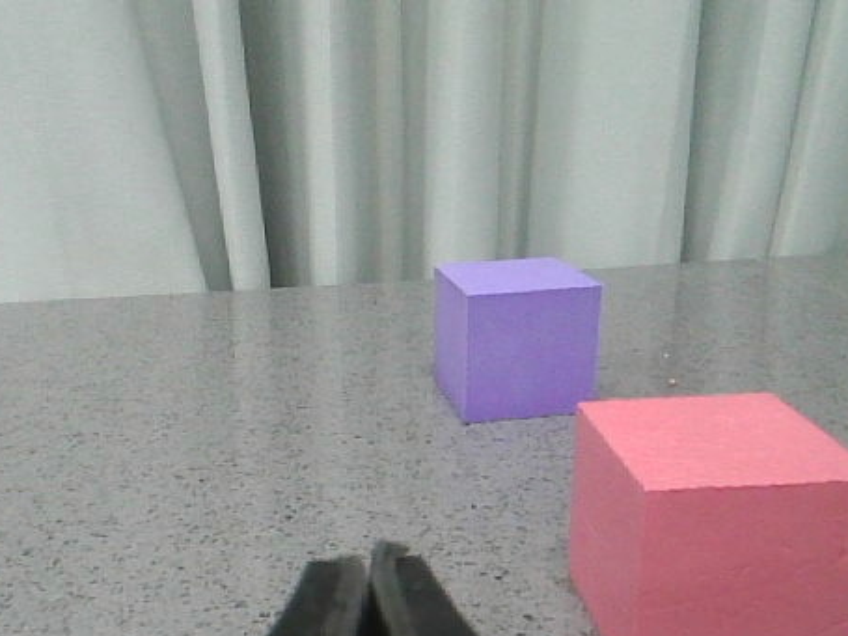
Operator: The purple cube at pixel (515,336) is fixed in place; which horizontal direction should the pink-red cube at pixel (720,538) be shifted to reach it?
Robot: left
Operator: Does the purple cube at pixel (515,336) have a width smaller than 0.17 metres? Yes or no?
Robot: yes
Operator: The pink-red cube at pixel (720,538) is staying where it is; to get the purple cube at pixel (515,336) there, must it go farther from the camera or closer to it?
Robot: closer
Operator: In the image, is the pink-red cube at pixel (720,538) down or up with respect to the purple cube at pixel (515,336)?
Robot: down
